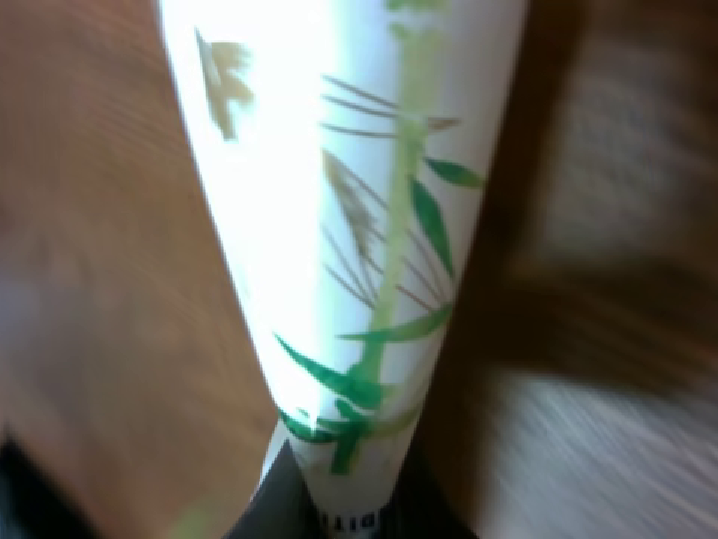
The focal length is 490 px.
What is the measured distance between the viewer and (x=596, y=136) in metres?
0.080

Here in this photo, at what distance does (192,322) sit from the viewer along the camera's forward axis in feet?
0.526

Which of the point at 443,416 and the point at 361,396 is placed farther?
the point at 443,416

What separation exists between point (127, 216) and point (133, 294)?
31mm

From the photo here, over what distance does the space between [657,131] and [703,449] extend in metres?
0.057

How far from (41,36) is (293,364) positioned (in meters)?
0.154

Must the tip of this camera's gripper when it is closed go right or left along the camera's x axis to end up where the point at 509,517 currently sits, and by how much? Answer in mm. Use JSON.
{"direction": "right", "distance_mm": 37}

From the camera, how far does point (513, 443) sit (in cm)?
10.8

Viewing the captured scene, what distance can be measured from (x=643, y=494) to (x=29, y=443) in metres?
0.348

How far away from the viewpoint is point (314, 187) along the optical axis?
6.8 centimetres

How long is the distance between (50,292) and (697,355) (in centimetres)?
23.6

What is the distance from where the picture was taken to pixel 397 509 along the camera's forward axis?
0.062 metres

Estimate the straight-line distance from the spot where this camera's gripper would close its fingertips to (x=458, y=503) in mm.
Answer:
46

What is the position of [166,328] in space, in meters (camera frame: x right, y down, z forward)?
(-0.068, 0.021, 0.170)

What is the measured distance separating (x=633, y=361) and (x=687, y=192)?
0.104 ft

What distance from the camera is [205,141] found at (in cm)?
12.9

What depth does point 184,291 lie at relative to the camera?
6.19 inches

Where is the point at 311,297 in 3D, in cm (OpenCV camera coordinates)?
(-0.7, 0.4, 6.8)

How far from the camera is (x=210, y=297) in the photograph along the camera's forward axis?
0.495ft

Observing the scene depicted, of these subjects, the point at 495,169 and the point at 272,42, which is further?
the point at 495,169

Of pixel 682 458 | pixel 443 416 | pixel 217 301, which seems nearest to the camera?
pixel 682 458

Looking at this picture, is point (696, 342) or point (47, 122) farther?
point (47, 122)

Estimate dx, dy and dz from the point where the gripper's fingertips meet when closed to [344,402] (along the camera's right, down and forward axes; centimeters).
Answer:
(0.0, -1.6, -2.7)

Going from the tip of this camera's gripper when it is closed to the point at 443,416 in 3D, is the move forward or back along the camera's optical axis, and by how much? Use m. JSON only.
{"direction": "forward", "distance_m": 0.022}

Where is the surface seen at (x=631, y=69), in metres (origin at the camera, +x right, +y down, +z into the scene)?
(0.042, -0.031, 0.074)

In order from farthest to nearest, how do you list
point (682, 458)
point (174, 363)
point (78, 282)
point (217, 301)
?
point (78, 282), point (174, 363), point (217, 301), point (682, 458)

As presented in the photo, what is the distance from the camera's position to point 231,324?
0.490 feet
